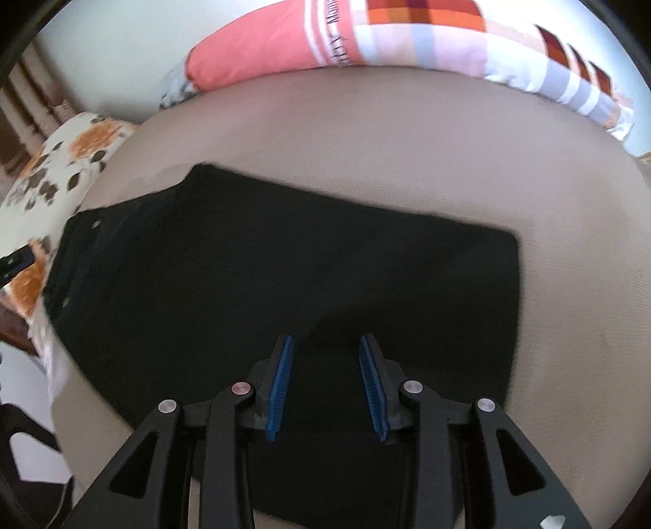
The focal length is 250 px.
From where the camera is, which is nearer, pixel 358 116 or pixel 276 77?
pixel 358 116

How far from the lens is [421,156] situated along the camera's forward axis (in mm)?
186

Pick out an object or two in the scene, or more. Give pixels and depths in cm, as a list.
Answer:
- pants (264, 285): 15.2 cm

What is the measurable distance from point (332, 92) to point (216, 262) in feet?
0.878

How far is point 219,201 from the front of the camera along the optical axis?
0.630 feet

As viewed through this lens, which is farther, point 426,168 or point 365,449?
point 426,168

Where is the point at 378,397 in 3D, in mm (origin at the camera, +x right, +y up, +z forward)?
(18, -41, 77)

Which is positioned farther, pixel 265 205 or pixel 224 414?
pixel 265 205

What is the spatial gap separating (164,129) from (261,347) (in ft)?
1.621

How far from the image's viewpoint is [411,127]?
206 millimetres

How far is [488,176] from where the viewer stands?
0.165 metres

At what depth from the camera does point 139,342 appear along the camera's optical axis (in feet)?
0.522

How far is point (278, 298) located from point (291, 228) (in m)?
0.050

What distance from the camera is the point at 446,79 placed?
250mm

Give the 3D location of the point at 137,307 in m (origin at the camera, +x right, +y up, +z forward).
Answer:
(-0.161, -0.027, 0.172)

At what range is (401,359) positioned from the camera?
0.391 feet

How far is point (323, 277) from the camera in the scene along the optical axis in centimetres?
14.7

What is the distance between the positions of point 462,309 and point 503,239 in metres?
0.064
